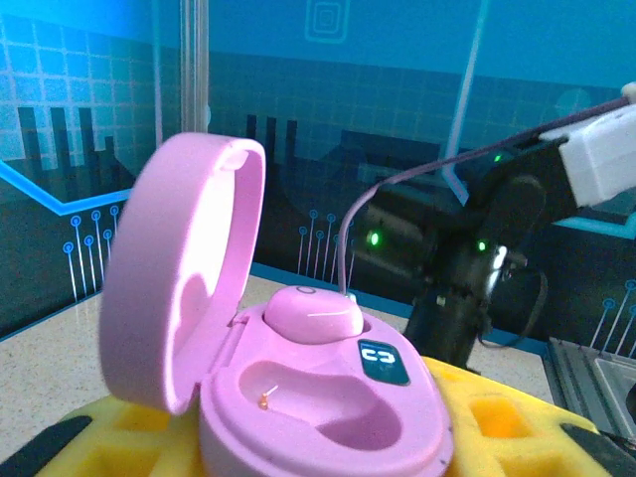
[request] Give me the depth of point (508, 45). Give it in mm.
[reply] 565 mm
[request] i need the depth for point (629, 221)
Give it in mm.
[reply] 569 mm
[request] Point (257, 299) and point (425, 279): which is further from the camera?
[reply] Point (257, 299)
